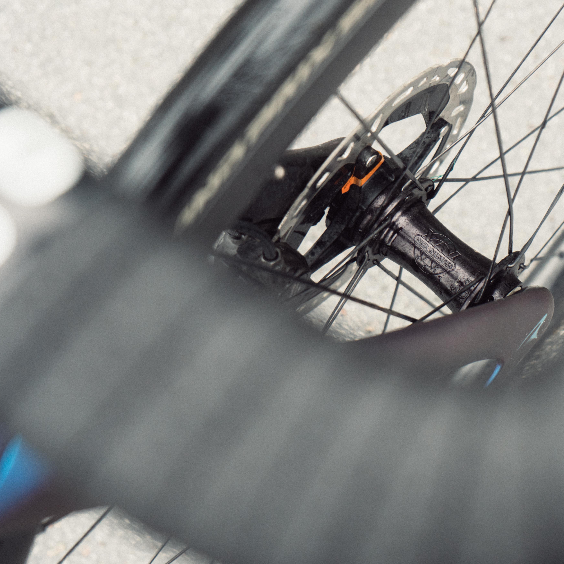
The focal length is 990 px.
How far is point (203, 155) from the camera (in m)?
0.39
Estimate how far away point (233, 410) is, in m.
0.44
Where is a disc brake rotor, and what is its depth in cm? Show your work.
Pixel: (389, 113)
Edge pixels: (277, 231), (474, 71)
Size in pixels = sqrt((474 - 277)^2 + (231 - 71)^2) = 254 px
Actual size: about 15.4 cm
Depth = focal length * actual size / size in pixels = 990 * 15.4 / 254 = 60.0 cm
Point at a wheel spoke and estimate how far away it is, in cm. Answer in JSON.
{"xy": [493, 109], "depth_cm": 58.2}
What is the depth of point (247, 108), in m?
0.39
